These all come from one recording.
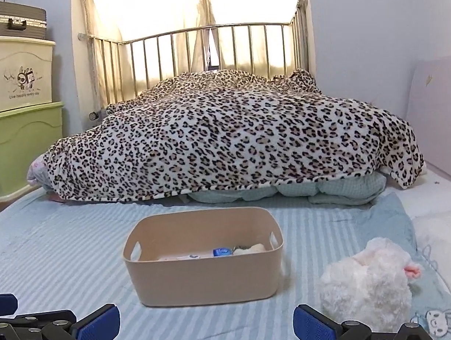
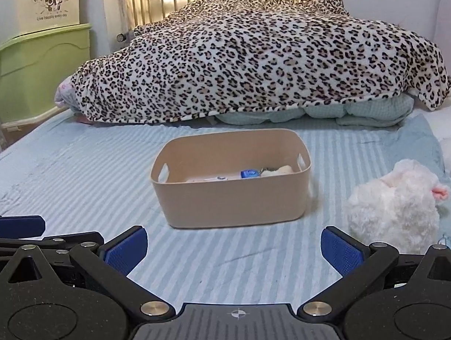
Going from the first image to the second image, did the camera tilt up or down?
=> Down
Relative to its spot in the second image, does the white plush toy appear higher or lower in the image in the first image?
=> Lower
